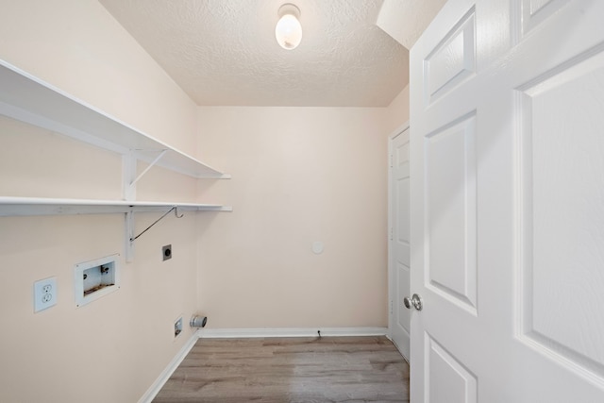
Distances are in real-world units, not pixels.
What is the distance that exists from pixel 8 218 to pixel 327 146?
2094 millimetres

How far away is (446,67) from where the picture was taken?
809 mm

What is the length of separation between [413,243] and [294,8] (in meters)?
1.30

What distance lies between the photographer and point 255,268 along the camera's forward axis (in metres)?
2.31

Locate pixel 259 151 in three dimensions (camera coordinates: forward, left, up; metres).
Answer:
(2.33, 0.43, 0.50)

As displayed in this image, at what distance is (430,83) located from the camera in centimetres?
91

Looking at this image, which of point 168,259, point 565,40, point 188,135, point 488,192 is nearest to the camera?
point 565,40

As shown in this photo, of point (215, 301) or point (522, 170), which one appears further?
point (215, 301)

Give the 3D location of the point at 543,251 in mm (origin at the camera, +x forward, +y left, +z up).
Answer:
(503, -523, -109)

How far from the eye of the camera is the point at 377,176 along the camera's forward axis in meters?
2.36

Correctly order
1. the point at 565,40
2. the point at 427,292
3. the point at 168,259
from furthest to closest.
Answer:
the point at 168,259 → the point at 427,292 → the point at 565,40

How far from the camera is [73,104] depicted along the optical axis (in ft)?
2.55

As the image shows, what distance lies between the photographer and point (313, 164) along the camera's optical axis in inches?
92.2

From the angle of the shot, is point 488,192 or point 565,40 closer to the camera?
point 565,40

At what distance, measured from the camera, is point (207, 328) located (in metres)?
2.27

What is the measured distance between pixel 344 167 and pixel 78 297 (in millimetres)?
2098

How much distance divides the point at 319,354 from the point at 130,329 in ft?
4.73

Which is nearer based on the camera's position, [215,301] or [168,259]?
[168,259]

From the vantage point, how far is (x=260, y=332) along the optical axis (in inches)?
89.6

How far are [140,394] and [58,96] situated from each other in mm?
1737

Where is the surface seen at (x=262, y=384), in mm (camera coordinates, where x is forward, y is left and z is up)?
(1688, 285, -1333)

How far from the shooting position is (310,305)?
2.30 meters

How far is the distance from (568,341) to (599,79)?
19.4 inches
